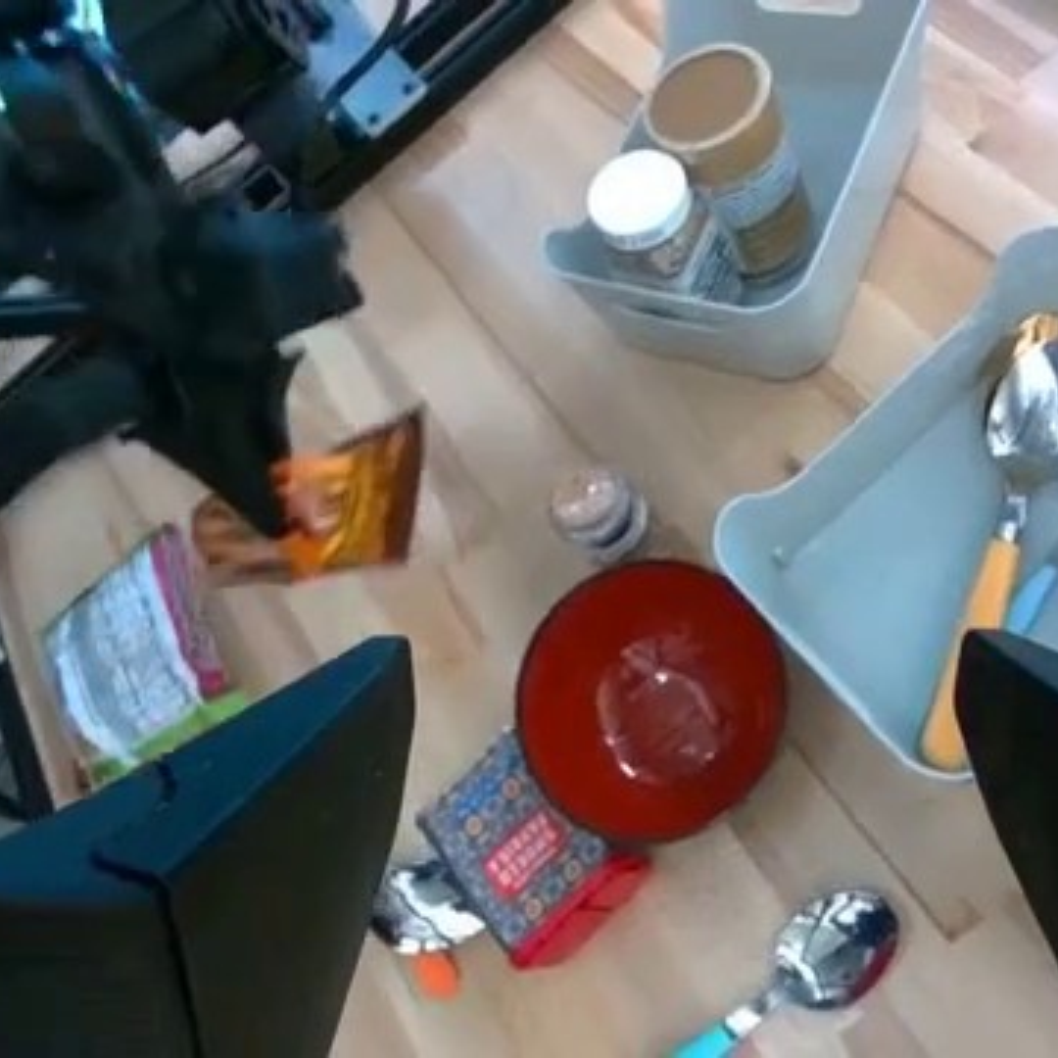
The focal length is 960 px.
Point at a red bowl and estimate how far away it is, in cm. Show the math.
Pixel: (650, 686)
Endpoints: (650, 562), (650, 841)
Apparent size = 841 - 562 = 279 px
Real size ~ 11.1 cm
Depth = focal length * real size / apparent size = 960 * 11.1 / 279 = 38.2 cm
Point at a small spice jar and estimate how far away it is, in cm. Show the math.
Pixel: (662, 233)
Endpoints: (611, 160), (701, 298)
Apparent size = sqrt((701 - 611)**2 + (298 - 160)**2) = 165 px
Real size ~ 7.3 cm
Depth = focal length * real size / apparent size = 960 * 7.3 / 165 = 42.5 cm
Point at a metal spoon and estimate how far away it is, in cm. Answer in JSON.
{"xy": [839, 941], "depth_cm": 37.0}
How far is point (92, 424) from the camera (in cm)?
33.3
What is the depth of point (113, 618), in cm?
51.4
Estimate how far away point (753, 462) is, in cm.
47.2
